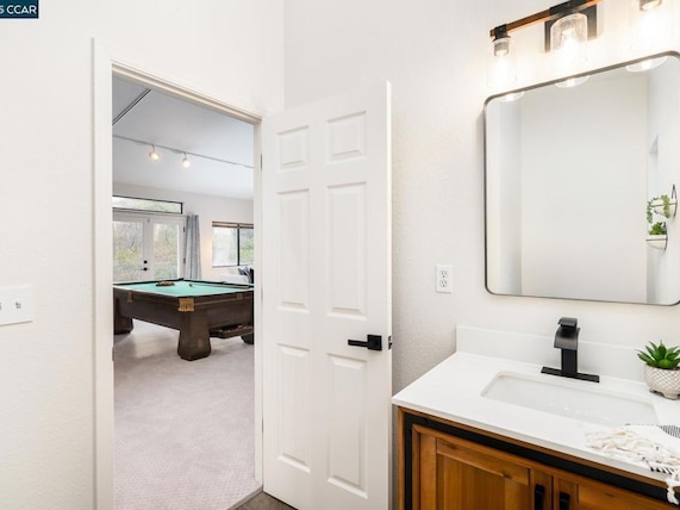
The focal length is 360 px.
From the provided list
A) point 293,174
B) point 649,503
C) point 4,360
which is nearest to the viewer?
point 649,503

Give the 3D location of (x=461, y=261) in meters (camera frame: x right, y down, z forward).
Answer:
(0.53, 0.03, 1.55)

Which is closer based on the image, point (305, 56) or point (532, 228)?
point (532, 228)

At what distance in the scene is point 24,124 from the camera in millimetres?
1191

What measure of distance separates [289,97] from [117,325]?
15.8ft

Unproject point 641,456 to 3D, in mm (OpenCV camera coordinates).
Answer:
(642, 431, 749)

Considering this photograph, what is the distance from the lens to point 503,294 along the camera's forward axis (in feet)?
4.77

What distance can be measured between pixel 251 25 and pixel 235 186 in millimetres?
6421

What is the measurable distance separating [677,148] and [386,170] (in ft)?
3.18

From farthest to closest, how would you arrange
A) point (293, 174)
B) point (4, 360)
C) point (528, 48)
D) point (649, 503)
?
point (293, 174) > point (528, 48) > point (4, 360) > point (649, 503)

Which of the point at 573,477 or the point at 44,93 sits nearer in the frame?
the point at 573,477

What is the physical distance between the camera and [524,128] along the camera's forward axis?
1415 millimetres

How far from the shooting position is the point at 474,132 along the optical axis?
1501 mm

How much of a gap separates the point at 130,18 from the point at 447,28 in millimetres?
1322

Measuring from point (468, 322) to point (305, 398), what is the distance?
0.87 meters

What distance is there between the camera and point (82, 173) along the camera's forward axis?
52.2 inches

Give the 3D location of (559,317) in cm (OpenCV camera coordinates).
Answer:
(84, 24, 135)

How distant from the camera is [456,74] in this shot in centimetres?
155

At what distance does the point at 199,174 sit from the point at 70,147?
6.18 m

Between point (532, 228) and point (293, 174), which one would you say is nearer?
point (532, 228)

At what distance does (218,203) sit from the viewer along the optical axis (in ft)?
27.9

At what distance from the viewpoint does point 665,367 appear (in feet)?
3.49

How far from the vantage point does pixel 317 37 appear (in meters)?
1.98
